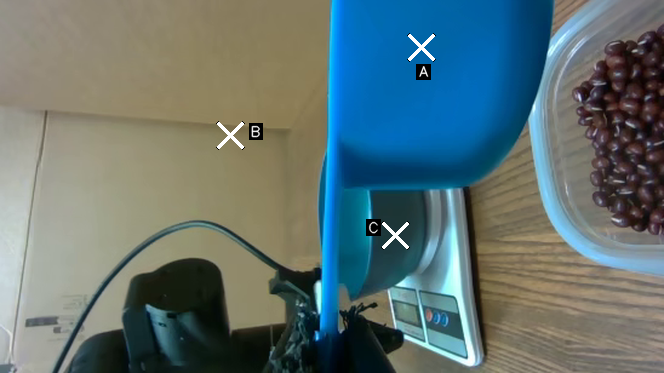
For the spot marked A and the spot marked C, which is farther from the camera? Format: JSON {"result": "spot marked C"}
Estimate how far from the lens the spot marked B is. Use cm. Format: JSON {"result_cm": 112.2}
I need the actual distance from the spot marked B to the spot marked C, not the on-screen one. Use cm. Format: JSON {"result_cm": 88.2}
